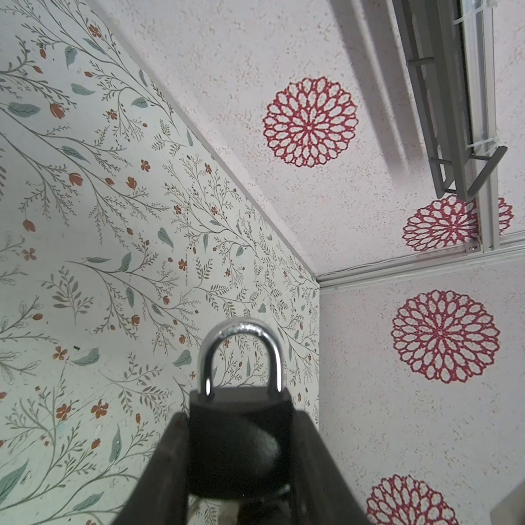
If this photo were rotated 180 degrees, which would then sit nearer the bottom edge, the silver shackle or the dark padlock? The silver shackle.
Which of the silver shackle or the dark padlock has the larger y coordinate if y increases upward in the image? The silver shackle.
